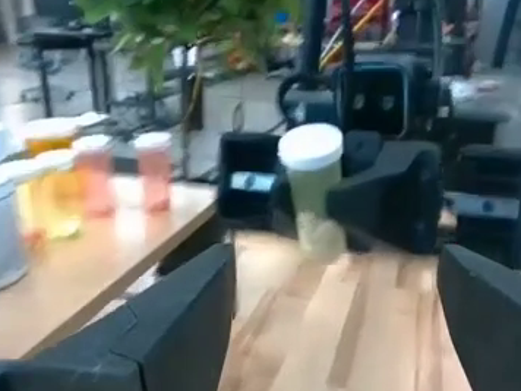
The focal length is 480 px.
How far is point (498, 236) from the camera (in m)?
0.241
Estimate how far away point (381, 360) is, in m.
0.448
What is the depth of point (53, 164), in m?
0.330
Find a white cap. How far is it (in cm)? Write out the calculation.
Position in the image: (312, 142)
Edges: (278, 147), (341, 147)
Size in pixels = 341 - 278 = 63 px
True size ≈ 2.7 cm
Depth = focal length · true size / size in pixels = 480 · 2.7 / 63 = 20.6 cm
